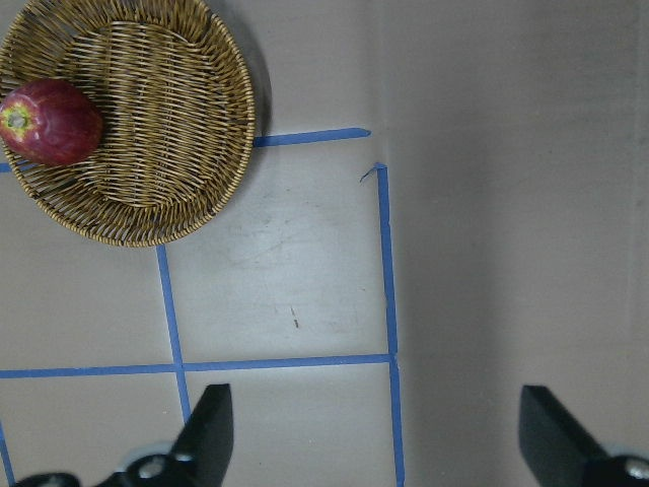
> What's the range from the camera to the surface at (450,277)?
roughly 18.7 in
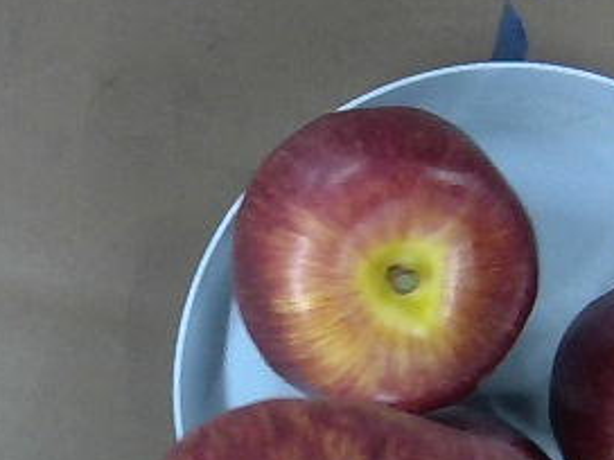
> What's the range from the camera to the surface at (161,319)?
roughly 12.2 in
